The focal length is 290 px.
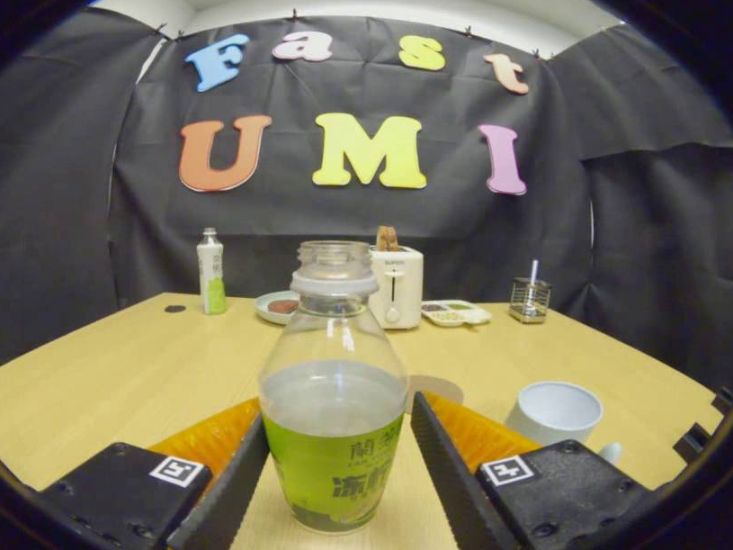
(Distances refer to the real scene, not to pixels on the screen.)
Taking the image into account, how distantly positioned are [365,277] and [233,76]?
105.5 cm

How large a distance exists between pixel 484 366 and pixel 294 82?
101.1 centimetres

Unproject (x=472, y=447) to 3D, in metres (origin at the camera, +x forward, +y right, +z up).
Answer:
(0.087, 0.042, -0.075)

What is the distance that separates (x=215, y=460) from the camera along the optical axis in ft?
0.24

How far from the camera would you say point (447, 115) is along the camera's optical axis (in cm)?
78.0

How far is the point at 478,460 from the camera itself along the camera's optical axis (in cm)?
7.7

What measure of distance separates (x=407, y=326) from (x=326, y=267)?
0.45 meters

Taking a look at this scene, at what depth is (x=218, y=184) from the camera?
70.3 cm

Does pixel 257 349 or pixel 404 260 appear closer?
pixel 257 349

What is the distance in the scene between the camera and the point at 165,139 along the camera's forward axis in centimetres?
64.1

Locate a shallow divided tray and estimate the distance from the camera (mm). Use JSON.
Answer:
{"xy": [456, 313], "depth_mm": 601}

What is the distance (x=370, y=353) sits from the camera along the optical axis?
0.344ft

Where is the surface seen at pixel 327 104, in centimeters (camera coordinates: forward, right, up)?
(73.9, -10.9, 60.2)

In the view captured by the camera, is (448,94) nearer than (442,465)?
No

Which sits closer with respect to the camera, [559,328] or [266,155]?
[559,328]

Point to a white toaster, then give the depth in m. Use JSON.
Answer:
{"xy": [396, 285], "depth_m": 0.515}

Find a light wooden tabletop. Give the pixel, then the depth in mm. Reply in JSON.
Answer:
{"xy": [126, 375], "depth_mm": 248}

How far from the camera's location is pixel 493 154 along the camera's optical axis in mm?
800

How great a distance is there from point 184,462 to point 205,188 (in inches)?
32.63

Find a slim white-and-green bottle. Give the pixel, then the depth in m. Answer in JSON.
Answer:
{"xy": [210, 273], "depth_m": 0.533}

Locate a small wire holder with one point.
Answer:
(531, 299)

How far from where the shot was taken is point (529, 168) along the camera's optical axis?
2.691 ft
